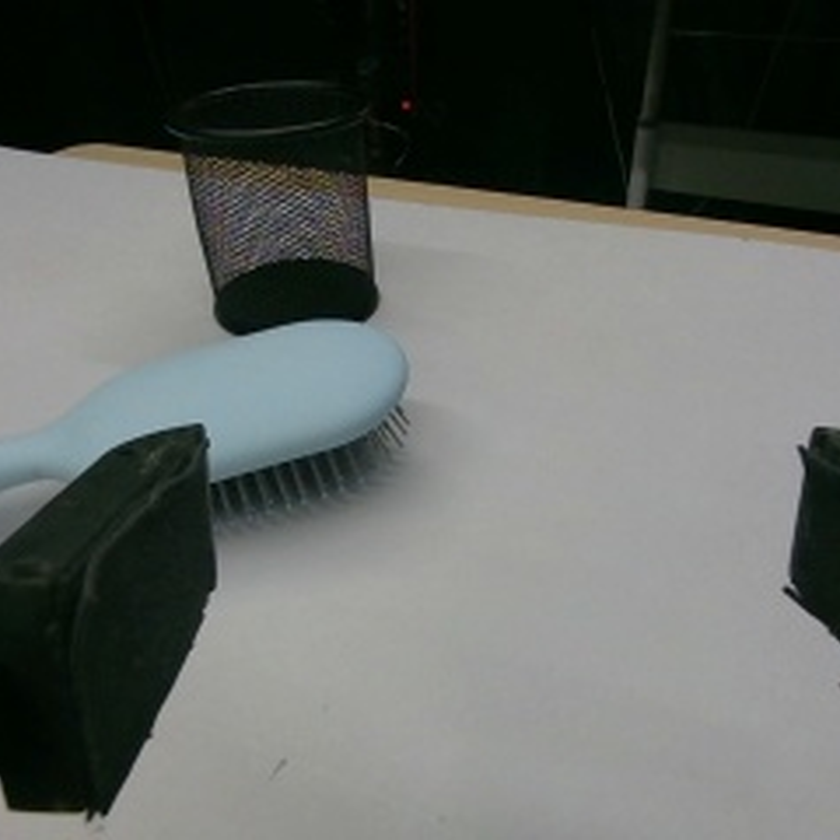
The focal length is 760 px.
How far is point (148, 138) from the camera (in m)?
1.516
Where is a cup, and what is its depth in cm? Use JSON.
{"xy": [271, 134], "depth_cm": 29.9}
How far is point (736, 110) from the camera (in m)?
1.686
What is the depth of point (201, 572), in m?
0.089
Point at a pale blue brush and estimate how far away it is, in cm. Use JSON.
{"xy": [292, 390], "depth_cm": 24.8}
